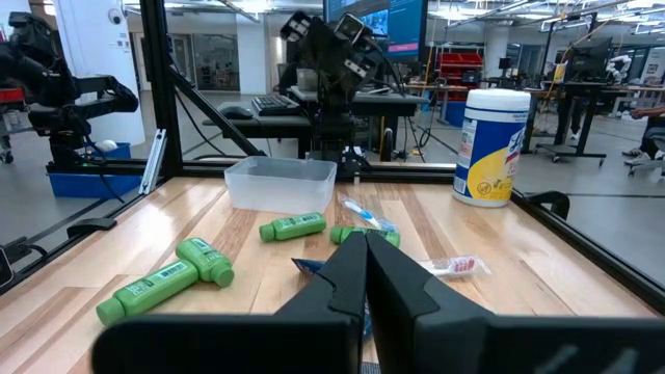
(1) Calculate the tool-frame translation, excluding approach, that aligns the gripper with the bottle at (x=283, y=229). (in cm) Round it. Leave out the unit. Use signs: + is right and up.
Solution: [-8, -17]
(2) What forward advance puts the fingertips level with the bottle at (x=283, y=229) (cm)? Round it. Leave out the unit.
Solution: 34
